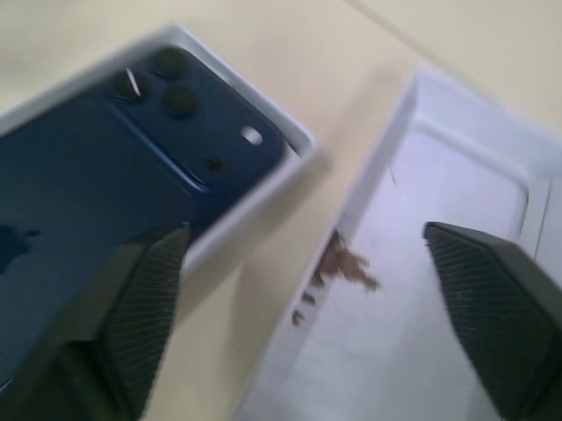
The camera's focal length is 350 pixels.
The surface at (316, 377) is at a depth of 14.1 centimeters.
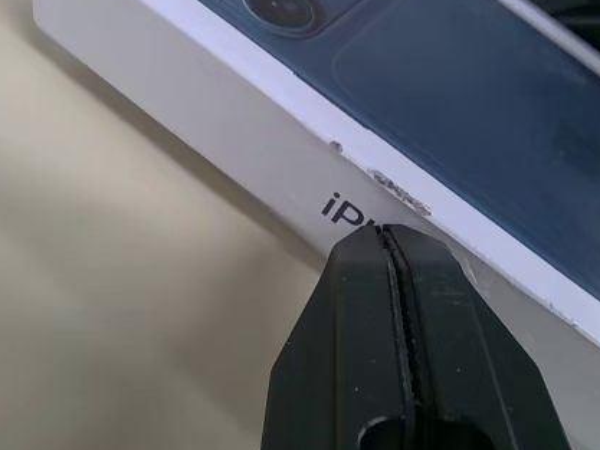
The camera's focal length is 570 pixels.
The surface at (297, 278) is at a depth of 12.8 centimeters.
